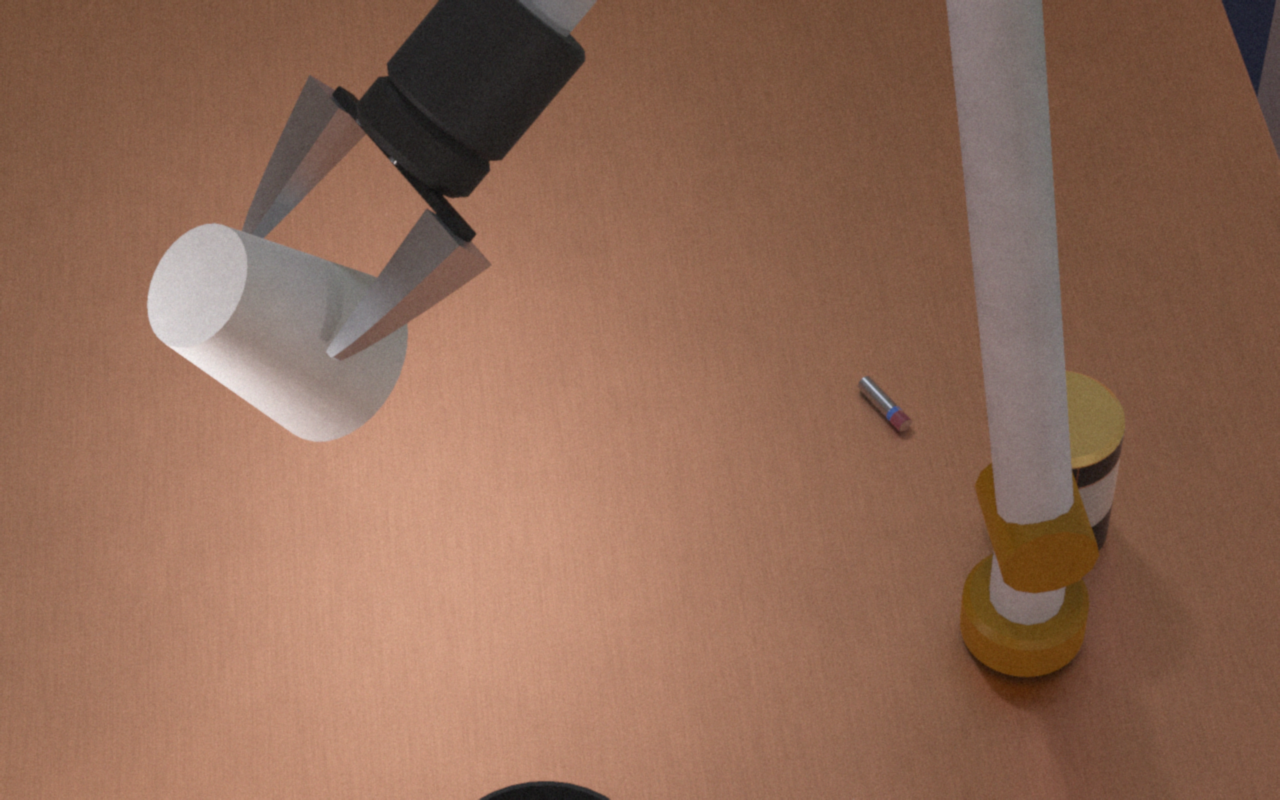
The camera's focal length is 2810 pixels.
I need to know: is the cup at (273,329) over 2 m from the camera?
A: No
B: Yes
A: No
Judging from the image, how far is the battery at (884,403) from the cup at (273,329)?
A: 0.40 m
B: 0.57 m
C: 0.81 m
B: 0.57 m
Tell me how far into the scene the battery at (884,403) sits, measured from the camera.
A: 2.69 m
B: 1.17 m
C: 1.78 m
C: 1.78 m
